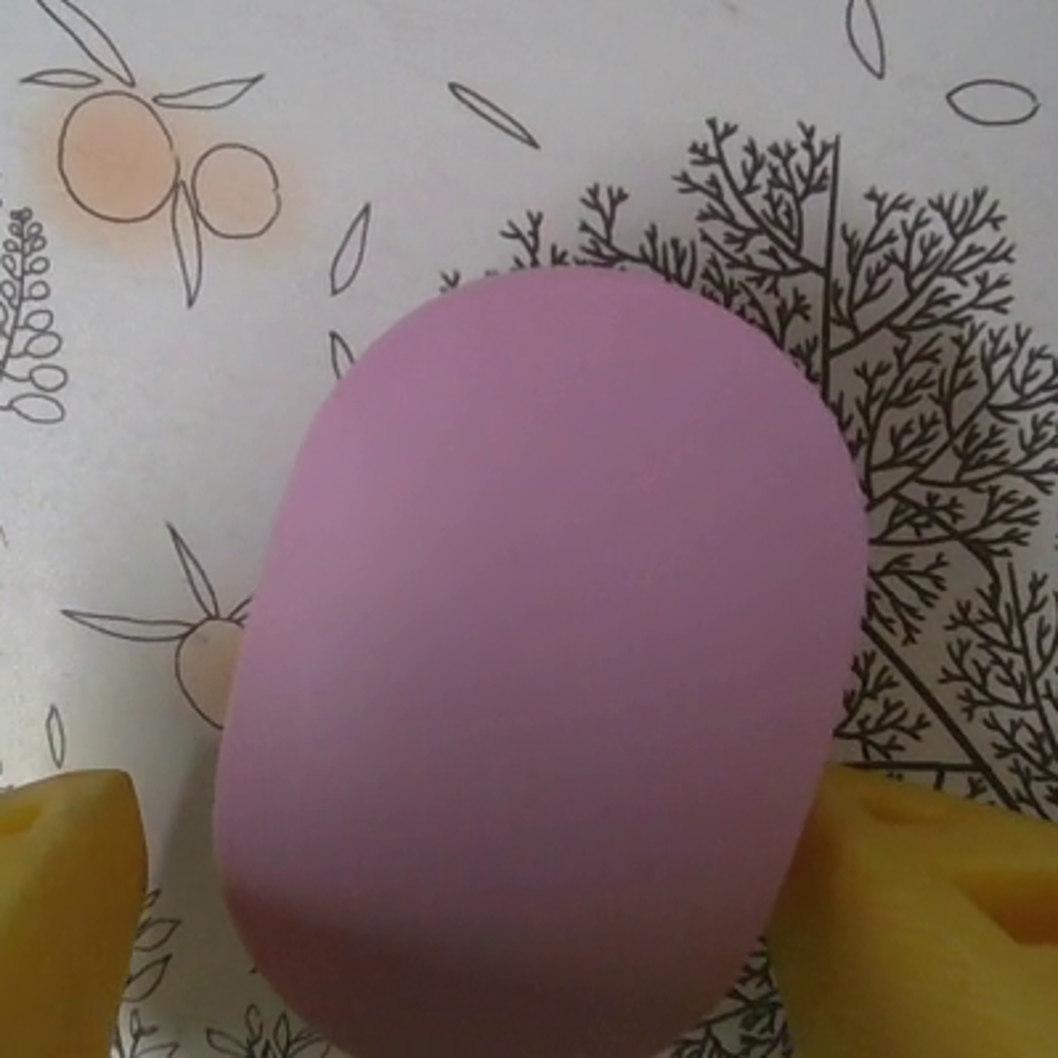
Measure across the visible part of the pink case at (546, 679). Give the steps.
Actual size ~ 4.1 cm
Opposite edges: (257, 590), (823, 764)
Apparent size = sqrt((823 - 257)**2 + (764 - 590)**2) = 592 px
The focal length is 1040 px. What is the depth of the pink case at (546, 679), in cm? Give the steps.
Distance = focal length * actual size / apparent size = 1040 * 4.1 / 592 = 7.2 cm
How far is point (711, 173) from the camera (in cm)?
8.9
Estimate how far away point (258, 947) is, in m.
0.076
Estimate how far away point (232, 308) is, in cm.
9.2
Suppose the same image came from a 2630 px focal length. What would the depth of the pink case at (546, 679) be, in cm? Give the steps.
Distance = focal length * actual size / apparent size = 2630 * 4.1 / 592 = 18.2 cm
